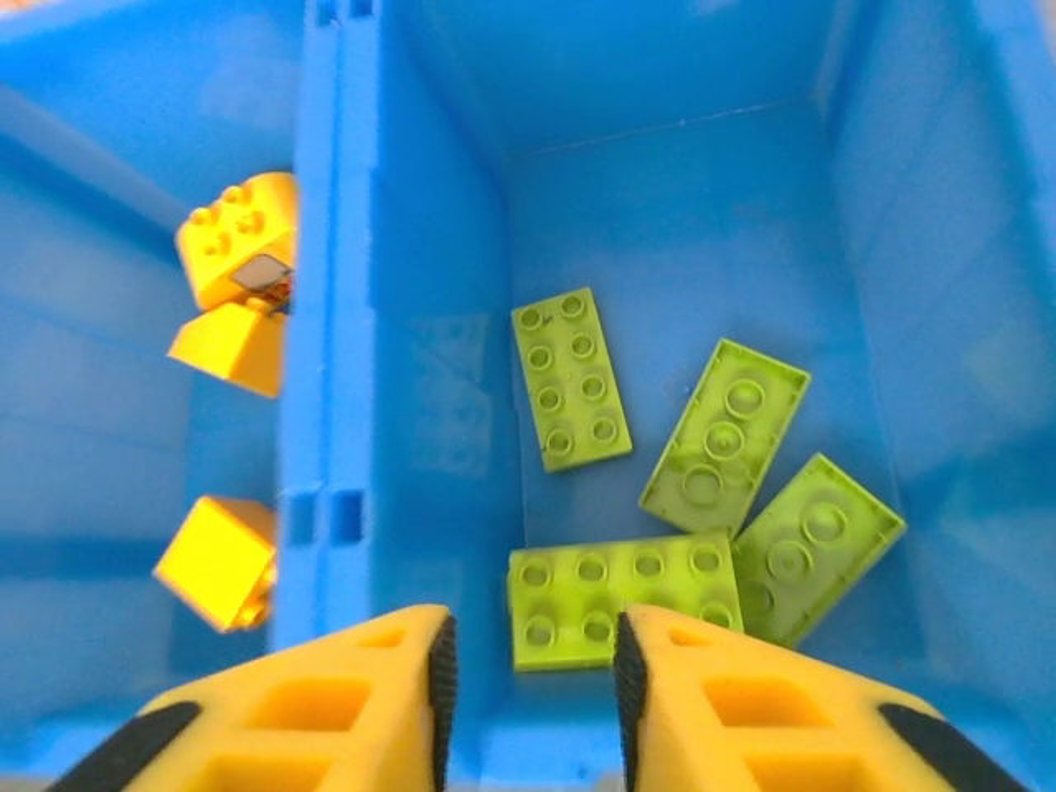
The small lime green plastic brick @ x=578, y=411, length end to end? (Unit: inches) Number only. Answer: 2.5
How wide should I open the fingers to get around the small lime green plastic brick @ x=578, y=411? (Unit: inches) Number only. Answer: 1.2
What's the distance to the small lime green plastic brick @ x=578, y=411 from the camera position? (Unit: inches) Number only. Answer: 9.0
